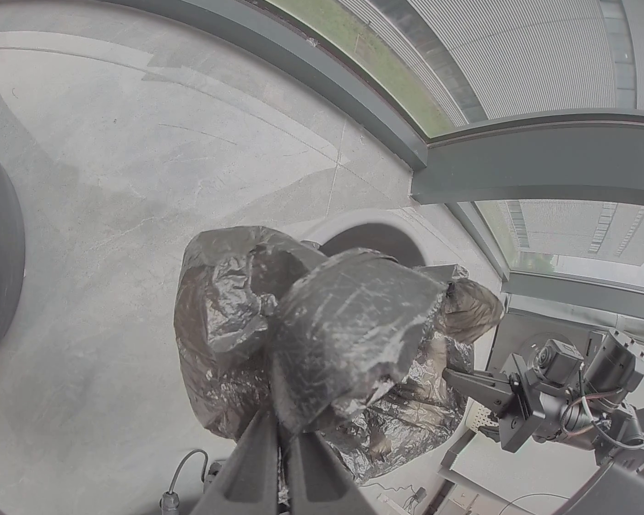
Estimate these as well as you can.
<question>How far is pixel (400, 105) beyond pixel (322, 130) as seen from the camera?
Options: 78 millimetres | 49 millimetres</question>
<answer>78 millimetres</answer>
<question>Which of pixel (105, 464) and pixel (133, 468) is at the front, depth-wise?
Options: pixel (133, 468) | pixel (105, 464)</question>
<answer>pixel (105, 464)</answer>
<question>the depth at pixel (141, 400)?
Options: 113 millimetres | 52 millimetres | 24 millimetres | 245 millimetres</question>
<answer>245 millimetres</answer>
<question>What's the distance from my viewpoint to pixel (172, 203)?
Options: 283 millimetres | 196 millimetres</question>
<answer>283 millimetres</answer>
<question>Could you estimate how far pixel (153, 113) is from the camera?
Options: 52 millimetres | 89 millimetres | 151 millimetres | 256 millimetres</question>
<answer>256 millimetres</answer>
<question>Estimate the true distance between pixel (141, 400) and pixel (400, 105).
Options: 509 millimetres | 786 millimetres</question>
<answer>786 millimetres</answer>
